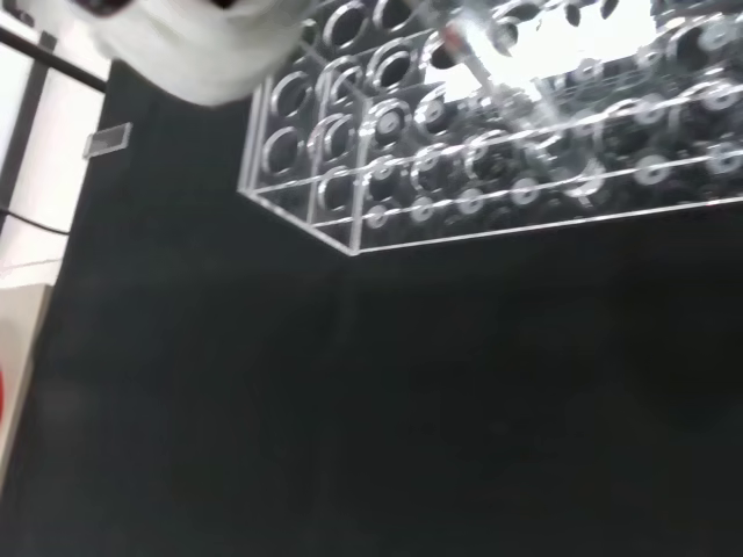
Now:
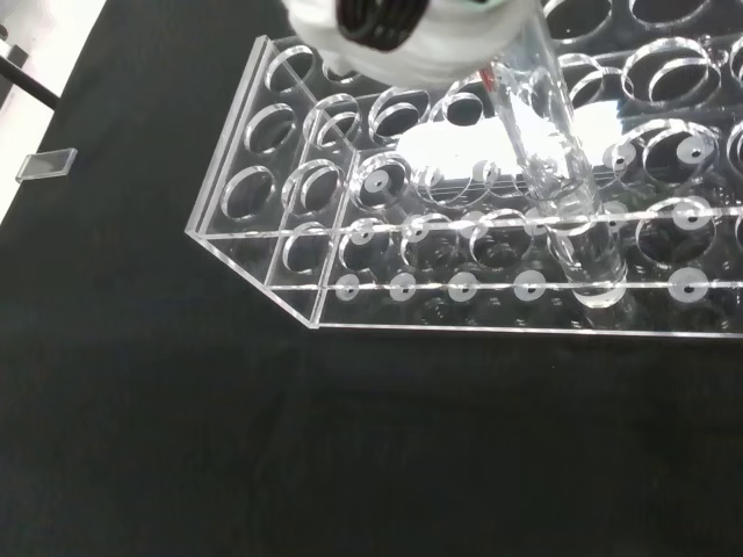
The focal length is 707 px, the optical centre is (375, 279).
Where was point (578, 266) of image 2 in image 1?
[556, 168]
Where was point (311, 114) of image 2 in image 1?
[322, 77]
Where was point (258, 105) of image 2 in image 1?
[277, 76]
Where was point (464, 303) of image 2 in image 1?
[476, 214]
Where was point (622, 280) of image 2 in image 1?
[600, 174]
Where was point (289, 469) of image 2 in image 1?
[353, 368]
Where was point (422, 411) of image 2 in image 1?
[451, 307]
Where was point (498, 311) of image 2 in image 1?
[507, 217]
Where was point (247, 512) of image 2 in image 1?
[326, 406]
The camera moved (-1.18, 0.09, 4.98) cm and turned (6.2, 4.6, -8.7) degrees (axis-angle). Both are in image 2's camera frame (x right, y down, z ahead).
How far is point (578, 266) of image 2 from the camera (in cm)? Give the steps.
In image 1: (556, 168)
Lens distortion: small
With the camera's turn undone = (556, 168) rotated by (-6.2, -4.6, 8.7) degrees = (504, 270)
Parallax in x = 504 - 578 = -74 px
Pixels from centre = 504 - 375 = 129 px
Depth = (focal length × move right - pixels from centre × move ahead) / parallax = (707 × (-1.18) - 129 × 4.98) / (-74) = (-834.26 - 642.42) / (-74) = -1476.68 / (-74) = 20.0 cm
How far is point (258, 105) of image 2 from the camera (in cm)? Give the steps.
In image 1: (277, 76)
Lens distortion: small
With the camera's turn undone = (277, 76) rotated by (-6.2, -4.6, 8.7) degrees = (248, 138)
Parallax in y = 138 - 105 = 33 px
Pixels from centre = 138 - 279 = -141 px
Depth = (focal length × move down - pixels from centre × move ahead) / parallax = (707 × 0.09 - (-141) × 4.98) / 33 = (63.63 - (-702.18)) / 33 = 765.81 / 33 = 23.2 cm
